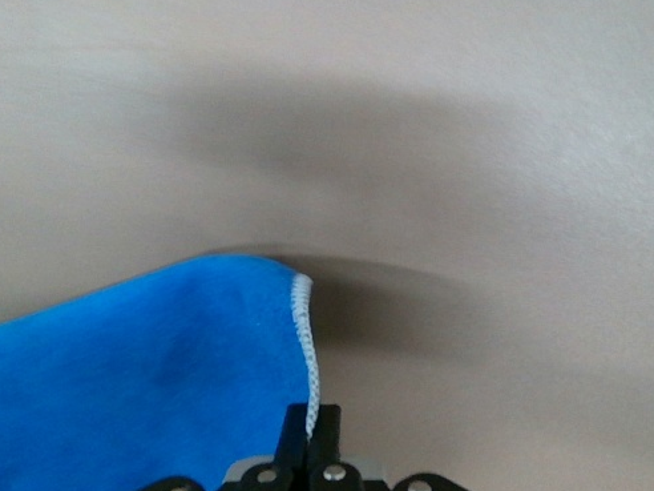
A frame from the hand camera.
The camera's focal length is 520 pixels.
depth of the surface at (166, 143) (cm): 23.1
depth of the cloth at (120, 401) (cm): 24.6
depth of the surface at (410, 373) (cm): 22.9
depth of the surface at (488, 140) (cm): 20.2
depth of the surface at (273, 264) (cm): 22.3
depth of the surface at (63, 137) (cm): 24.0
